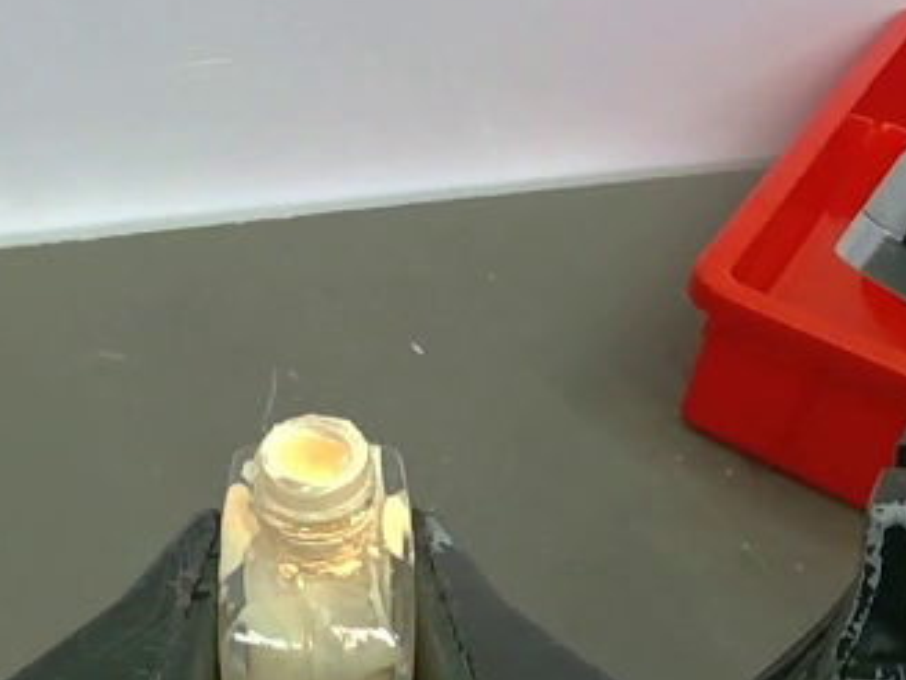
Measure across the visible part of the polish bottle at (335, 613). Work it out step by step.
Real size ≈ 2.0 cm
Edge pixels: (219, 613), (415, 613)
Size in pixels = 415 - 219 = 196 px
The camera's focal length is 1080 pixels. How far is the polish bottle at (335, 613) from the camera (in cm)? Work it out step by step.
Depth = focal length · real size / size in pixels = 1080 · 2.0 / 196 = 11.0 cm
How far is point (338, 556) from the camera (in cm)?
11.2
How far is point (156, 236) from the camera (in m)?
0.545
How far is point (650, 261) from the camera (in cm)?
57.5
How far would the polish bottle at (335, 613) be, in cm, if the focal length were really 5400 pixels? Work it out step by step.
Depth = focal length · real size / size in pixels = 5400 · 2.0 / 196 = 55.1 cm
